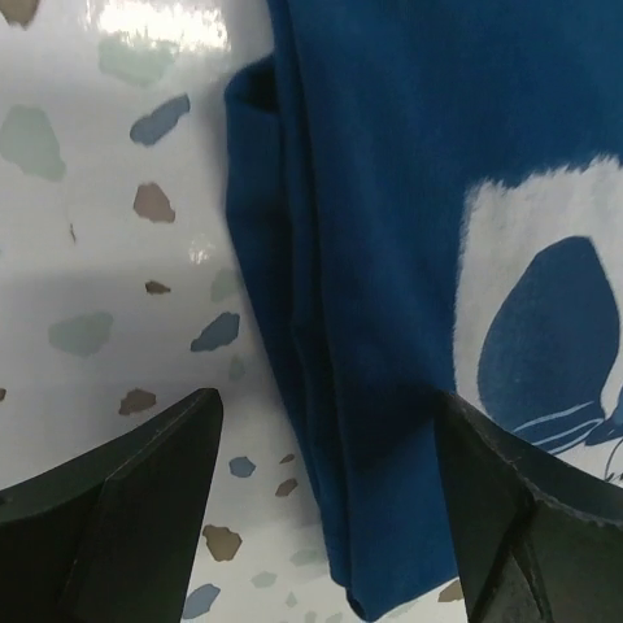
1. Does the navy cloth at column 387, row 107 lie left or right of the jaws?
I'm going with right.
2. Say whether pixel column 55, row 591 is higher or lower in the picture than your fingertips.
Pixel column 55, row 591 is lower in the picture.
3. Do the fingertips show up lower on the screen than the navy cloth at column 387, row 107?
Yes.
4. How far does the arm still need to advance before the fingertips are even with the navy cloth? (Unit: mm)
35 mm ahead.
